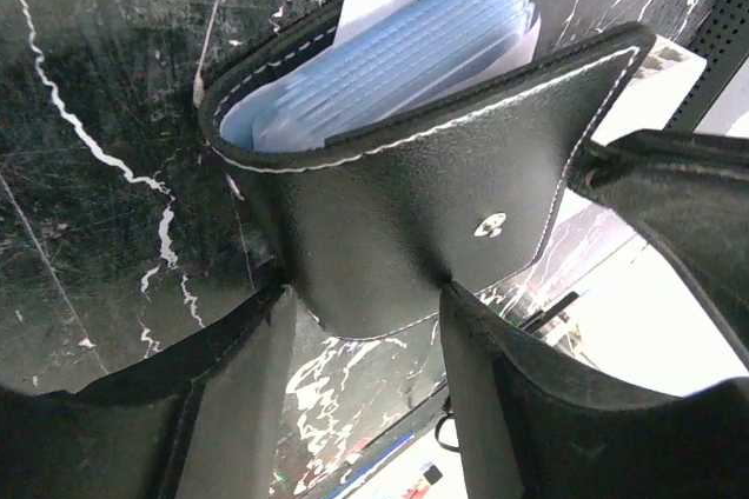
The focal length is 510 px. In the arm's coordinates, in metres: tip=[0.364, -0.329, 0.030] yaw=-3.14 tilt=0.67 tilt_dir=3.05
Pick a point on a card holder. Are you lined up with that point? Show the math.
Card holder: at (397, 211)
Going straight down, the gripper lands at: (364, 287)
Error right in the image ≈ -0.001 m
Error up in the image ≈ 0.050 m
Image right, in the arm's axes = (cos(yaw), sin(yaw)) = (cos(-3.14), sin(-3.14)) = (-1.000, -0.002)
Image up, in the arm's axes = (-sin(yaw), cos(yaw)) = (0.002, -1.000)
Move = error right × image right + error up × image up = -0.001 × (-1.000, -0.002) + 0.050 × (0.002, -1.000) = (0.001, -0.050) m
Target = tip + move = (0.364, -0.329) + (0.001, -0.050) = (0.365, -0.379) m
Distance to move = √(0.001² + (-0.050)²) = 0.050 m
Lined up (within 0.02 m)? 0.050 ≥ 0.02, so no
